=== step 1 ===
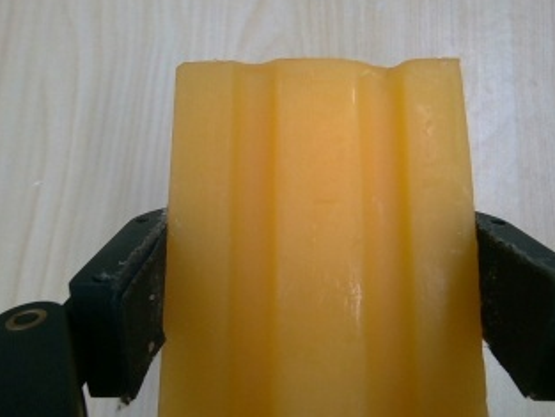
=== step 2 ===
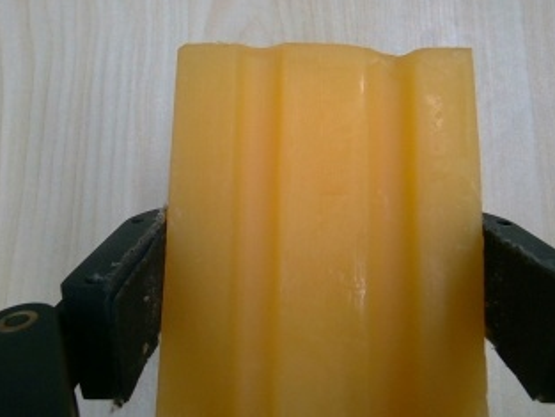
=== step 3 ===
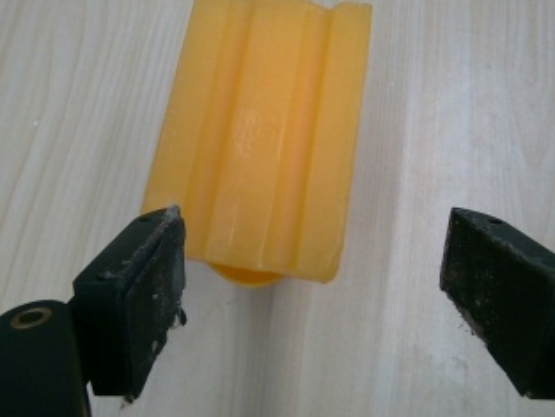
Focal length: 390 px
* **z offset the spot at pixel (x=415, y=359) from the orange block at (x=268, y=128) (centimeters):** 6.0
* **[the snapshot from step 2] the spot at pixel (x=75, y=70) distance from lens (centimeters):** 18.4
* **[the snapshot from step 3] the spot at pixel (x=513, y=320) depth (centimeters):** 7.6
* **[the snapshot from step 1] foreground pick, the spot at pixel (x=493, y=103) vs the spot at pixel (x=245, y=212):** spot at pixel (x=245, y=212)
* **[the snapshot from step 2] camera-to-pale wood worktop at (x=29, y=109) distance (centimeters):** 18.2
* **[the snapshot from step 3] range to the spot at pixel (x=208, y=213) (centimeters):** 13.1
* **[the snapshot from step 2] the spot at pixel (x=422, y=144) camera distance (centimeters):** 7.5
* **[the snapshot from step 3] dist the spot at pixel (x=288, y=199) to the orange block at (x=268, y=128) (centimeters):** 2.7
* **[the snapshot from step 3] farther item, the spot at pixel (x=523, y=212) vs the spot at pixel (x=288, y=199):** spot at pixel (x=523, y=212)
